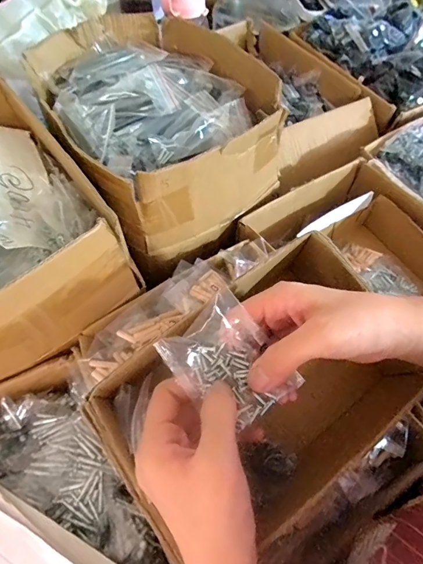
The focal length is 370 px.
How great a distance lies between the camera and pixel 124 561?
0.310 m

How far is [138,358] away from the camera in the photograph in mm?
299

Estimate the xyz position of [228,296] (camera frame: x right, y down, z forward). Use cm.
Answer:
(1.2, 1.1, 27.5)

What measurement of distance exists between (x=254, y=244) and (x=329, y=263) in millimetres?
150

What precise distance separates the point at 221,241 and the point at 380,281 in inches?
9.29

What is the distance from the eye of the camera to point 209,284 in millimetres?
429

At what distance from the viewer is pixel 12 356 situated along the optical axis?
1.210 ft

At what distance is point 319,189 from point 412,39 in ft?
1.337

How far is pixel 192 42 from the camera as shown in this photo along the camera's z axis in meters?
0.564

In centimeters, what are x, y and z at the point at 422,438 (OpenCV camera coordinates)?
(20.6, 15.3, 35.6)

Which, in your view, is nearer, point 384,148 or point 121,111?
point 121,111

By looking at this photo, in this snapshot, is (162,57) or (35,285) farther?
(162,57)

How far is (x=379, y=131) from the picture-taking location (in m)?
0.659

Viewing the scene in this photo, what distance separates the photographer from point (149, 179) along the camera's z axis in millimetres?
384

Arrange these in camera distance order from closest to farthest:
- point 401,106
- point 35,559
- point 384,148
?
point 35,559 → point 384,148 → point 401,106

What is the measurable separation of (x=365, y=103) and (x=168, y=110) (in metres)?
0.381

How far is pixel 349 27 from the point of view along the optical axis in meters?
0.709

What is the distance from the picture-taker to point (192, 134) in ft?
1.526

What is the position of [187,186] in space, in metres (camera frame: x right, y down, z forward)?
(-0.027, -0.106, 0.404)

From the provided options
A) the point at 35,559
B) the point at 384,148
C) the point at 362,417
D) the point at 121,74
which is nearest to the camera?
the point at 35,559

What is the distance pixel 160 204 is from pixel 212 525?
1.016ft

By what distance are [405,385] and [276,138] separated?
332mm
